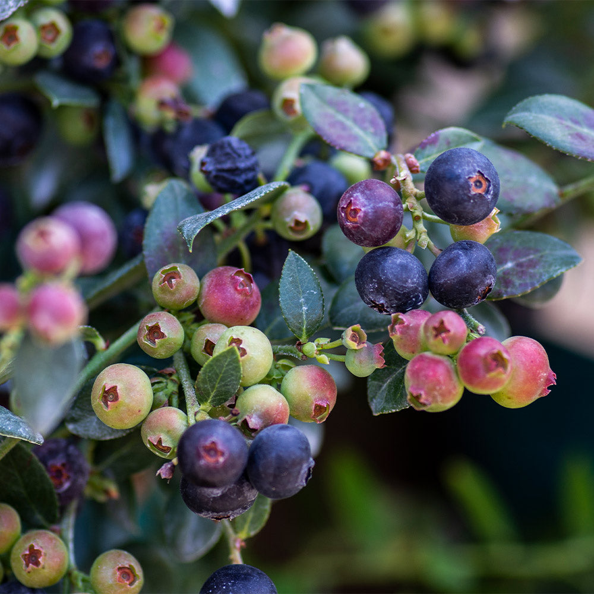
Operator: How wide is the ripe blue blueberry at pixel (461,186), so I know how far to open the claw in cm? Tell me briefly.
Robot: Around 1.4 cm across.
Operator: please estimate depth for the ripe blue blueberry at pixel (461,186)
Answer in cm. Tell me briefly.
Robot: Estimated at 17.6 cm.
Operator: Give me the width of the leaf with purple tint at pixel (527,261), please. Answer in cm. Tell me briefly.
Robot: Looks like 1.2 cm.
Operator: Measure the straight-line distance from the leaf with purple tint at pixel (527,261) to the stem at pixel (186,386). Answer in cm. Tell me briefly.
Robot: Best guess: 7.6 cm.
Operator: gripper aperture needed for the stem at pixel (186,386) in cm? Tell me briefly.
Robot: Looks like 0.2 cm.
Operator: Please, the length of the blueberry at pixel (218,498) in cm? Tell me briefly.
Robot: around 1.3 cm
